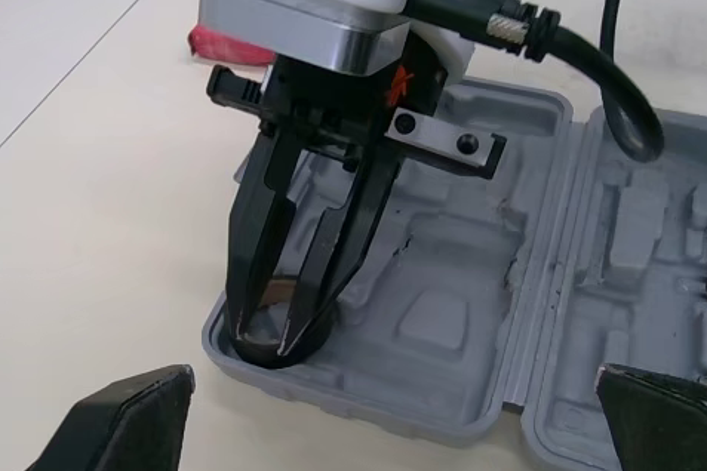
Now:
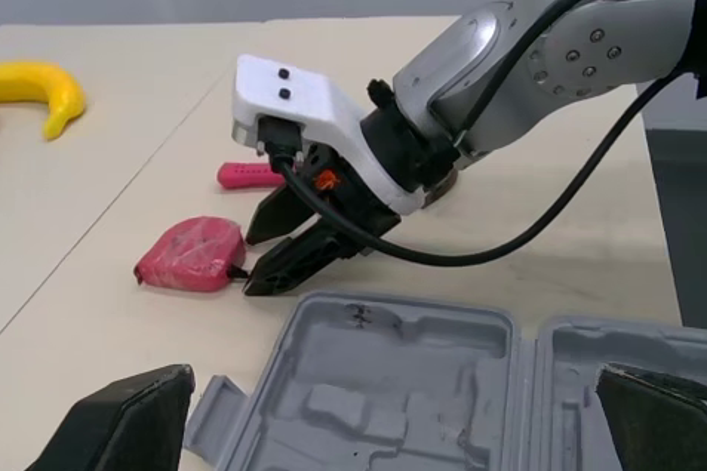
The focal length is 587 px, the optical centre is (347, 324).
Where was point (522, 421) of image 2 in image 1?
[562, 192]
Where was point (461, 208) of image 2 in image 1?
hidden
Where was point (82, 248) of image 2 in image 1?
[132, 18]
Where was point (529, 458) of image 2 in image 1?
[565, 222]
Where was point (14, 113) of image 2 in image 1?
out of view
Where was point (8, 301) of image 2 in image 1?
[59, 63]
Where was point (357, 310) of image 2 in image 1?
hidden
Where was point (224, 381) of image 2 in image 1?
hidden
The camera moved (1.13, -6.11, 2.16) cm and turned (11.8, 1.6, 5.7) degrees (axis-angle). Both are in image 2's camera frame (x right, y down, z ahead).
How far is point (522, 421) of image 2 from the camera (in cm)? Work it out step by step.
Match in image 1: (562, 192)
Lens distortion: small
With the camera's turn undone = (562, 192) rotated by (-11.8, -1.6, -5.7) degrees = (530, 297)
Parallax in y = 297 - 421 = -124 px
Pixels from centre = 297 - 324 = -27 px
Depth = (focal length * move down - pixels from centre * move ahead) / parallax = (587 * (-6.11) - (-27) * 2.16) / (-124) = (-3586.57 - (-58.32)) / (-124) = -3528.25 / (-124) = 28.5 cm
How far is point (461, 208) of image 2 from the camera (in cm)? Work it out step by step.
Match in image 1: hidden, so can't triangulate
Depth by eye ≈ 41.3 cm
